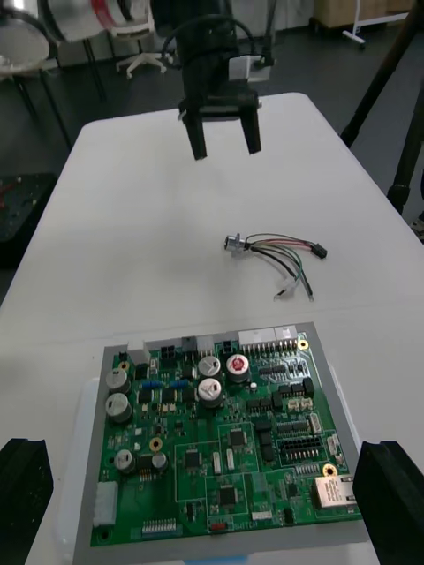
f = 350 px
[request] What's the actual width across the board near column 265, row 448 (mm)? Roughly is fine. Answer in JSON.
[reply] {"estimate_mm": 171}
